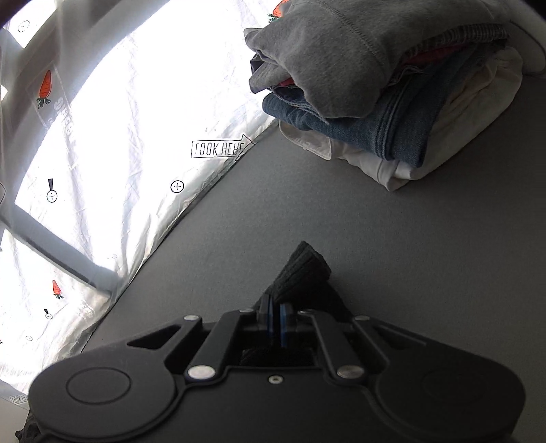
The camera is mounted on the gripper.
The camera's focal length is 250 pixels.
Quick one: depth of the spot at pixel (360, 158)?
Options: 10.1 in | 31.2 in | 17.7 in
10.1 in
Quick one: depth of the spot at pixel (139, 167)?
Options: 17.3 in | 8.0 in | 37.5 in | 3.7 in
17.3 in
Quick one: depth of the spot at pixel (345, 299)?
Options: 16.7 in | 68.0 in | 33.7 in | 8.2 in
8.2 in
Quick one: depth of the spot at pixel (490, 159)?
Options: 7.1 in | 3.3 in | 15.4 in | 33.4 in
7.1 in
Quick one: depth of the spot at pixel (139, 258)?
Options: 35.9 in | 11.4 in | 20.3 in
20.3 in
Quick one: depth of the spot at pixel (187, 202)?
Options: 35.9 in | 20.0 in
20.0 in
